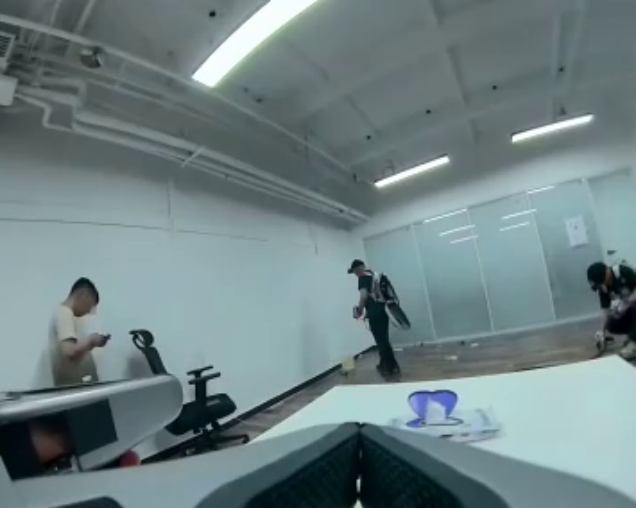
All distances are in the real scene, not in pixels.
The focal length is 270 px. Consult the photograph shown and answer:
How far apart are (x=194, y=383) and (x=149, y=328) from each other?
0.780 metres

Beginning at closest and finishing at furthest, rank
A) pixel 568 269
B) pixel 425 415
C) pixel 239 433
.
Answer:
pixel 425 415
pixel 239 433
pixel 568 269

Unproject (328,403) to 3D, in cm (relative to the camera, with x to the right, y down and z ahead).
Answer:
(2.3, 43.9, 72.1)

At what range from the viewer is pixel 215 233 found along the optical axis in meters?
3.075

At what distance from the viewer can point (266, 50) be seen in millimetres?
2583

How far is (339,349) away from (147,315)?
2.848 metres

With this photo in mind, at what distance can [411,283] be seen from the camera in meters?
4.714

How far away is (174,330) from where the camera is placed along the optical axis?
236.3 centimetres

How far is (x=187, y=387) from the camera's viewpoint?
225.1cm

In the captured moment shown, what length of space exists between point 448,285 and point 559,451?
14.823ft

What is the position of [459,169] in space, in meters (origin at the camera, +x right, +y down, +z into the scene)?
(2.478, -1.599, 4.411)

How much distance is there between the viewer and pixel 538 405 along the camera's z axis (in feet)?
1.216

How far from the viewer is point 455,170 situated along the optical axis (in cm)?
444.8

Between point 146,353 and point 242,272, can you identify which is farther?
point 242,272

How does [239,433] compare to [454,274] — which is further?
[454,274]

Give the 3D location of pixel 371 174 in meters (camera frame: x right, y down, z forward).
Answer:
(1.001, -1.550, 5.101)

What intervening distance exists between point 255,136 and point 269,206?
99.2 centimetres

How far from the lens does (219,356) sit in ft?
8.568

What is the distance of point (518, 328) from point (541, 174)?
2631 millimetres

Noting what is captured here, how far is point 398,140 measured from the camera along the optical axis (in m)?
4.019

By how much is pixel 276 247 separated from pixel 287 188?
0.810 metres

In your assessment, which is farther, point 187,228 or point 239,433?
point 187,228

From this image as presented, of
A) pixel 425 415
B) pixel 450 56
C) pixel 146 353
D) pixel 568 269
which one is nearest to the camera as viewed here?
pixel 425 415
